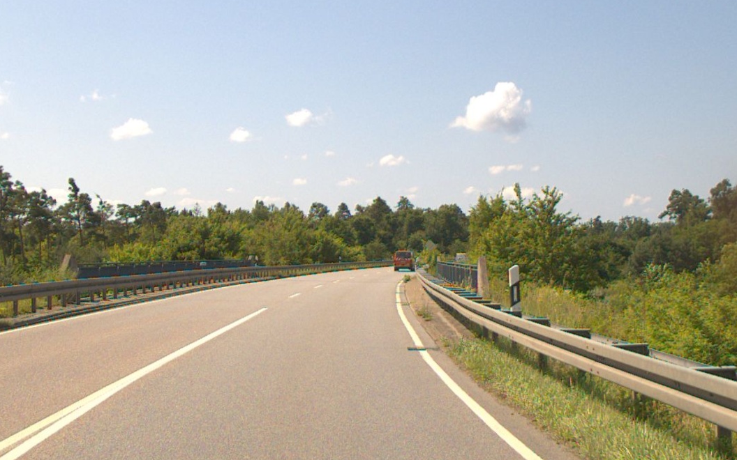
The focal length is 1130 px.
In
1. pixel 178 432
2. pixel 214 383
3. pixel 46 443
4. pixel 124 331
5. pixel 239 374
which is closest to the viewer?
pixel 46 443

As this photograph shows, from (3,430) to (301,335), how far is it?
11.4 metres

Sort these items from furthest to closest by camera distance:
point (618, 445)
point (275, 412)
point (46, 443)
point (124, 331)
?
point (124, 331) → point (275, 412) → point (46, 443) → point (618, 445)

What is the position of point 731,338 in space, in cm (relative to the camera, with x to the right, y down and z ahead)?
(524, 150, 1648)

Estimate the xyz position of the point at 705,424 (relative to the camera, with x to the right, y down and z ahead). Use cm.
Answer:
(258, 143, 870)

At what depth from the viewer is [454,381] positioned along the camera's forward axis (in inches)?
540

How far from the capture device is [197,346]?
59.5 feet

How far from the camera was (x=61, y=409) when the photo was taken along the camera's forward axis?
10.8 meters

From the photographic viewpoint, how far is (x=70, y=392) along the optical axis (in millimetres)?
12044

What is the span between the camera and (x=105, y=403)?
11.3 m

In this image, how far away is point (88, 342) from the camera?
61.4 ft

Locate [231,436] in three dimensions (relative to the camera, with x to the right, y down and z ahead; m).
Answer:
(-1.15, 1.66, 9.41)

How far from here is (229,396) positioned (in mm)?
11956

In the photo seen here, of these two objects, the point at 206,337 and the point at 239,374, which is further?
the point at 206,337

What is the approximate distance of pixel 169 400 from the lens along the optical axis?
11.6 m

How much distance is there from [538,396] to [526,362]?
3.09 metres

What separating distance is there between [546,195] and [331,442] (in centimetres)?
6313

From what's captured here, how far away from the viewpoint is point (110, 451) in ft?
28.4

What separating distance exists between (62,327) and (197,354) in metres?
6.84

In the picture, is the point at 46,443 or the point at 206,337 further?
the point at 206,337

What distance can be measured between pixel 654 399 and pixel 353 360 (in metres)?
6.80

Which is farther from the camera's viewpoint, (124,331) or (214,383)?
(124,331)

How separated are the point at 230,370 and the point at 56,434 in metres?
5.33
